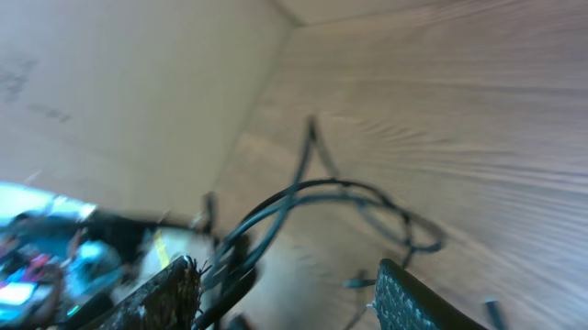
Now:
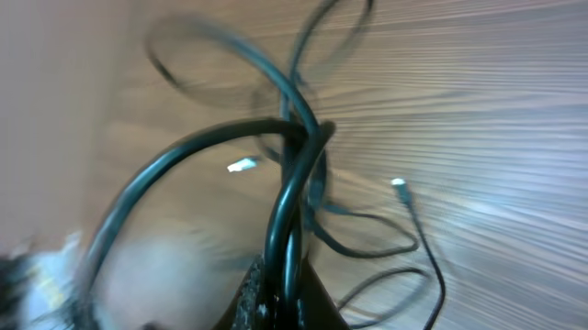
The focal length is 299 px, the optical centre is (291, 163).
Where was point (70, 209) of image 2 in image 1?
[200, 197]
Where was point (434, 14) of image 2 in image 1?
out of view
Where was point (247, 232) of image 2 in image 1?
[345, 262]
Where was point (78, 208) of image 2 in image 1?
[205, 198]
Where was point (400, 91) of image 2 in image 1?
[544, 161]
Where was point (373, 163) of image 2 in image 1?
[495, 231]
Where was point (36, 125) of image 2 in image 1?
[194, 127]
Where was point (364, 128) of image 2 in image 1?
[491, 192]
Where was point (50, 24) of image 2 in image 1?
[222, 51]
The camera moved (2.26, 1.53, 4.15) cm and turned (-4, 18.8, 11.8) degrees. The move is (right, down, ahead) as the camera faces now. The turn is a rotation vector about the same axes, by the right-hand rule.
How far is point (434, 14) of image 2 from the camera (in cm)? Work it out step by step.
In image 1: out of view, so can't triangulate
Depth ≈ 37.8 cm
